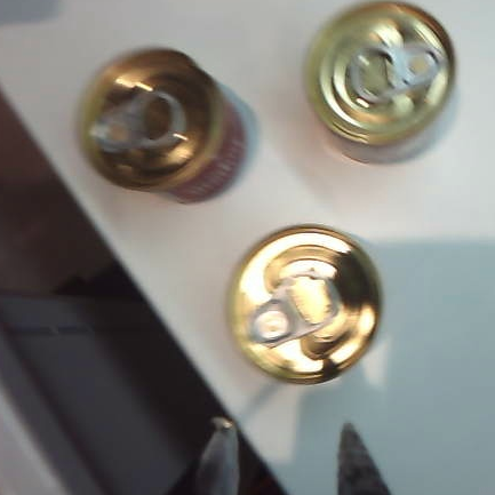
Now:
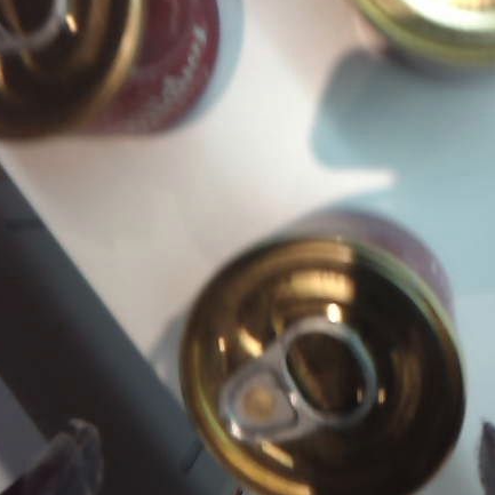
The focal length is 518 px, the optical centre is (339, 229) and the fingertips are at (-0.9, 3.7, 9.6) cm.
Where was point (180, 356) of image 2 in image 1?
[225, 301]
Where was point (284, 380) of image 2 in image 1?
[288, 307]
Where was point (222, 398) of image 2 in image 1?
[250, 324]
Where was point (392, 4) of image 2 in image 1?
[341, 123]
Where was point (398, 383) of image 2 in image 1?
[353, 304]
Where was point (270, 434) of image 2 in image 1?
[279, 342]
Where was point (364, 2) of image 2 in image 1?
[328, 123]
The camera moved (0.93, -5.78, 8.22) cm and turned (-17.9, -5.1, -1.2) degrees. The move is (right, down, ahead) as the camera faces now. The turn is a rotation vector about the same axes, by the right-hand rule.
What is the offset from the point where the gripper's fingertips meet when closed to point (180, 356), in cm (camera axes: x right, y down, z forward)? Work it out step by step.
Match in image 1: (225, 301)
Lens distortion: small
Corrected for the turn = (225, 301) rotated by (17.9, 5.1, 1.2) degrees = (273, 136)
Parallax in y = 136 − 356 = -220 px
Pixels from centre = 136 − 229 = -93 px
Depth = (focal length × move down − pixels from centre × move ahead) ÷ parallax = (518 × (-5.78) − (-93) × 8.22) ÷ (-220) = (-2994.04 − (-764.46)) ÷ (-220) = -2229.58 ÷ (-220) = 10.1 cm
Right of the camera = (x − centre x) × depth ÷ focal length = (180 − 339) × 10.1 ÷ 518 = -3.1 cm
Down from the camera = (y − centre y) × depth ÷ focal length = (356 − 229) × 10.1 ÷ 518 = 2.5 cm
From the fingertips = (right, down, depth) − fingertips = (-3.1, 2.5, 10.1) − (-0.9, 3.7, 9.6) = (-2.2, -1.2, 0.5) cm
Between the fingers? maybe
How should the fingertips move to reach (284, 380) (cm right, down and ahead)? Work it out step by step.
Match in image 1: (288, 307)
Lens distortion: small
Corrected for the turn = (288, 307) rotated by (17.9, 5.1, 1.2) degrees = (335, 143)
Parallax in y = 143 − 380 = -237 px
Pixels from centre = 143 − 229 = -86 px
Depth = (focal length × move down − pixels from centre × move ahead) ÷ parallax = (518 × (-5.78) − (-86) × 8.22) ÷ (-237) = (-2994.04 − (-706.92)) ÷ (-237) = -2287.12 ÷ (-237) = 9.7 cm
Right of the camera = (x − centre x) × depth ÷ focal length = (284 − 339) × 9.7 ÷ 518 = -1.0 cm
Down from the camera = (y − centre y) × depth ÷ focal length = (380 − 229) × 9.7 ÷ 518 = 2.8 cm
From the fingertips = (right, down, depth) − fingertips = (-1.0, 2.8, 9.7) − (-0.9, 3.7, 9.6) = (-0.1, -0.9, 0.1) cm
Between the fingers? maybe
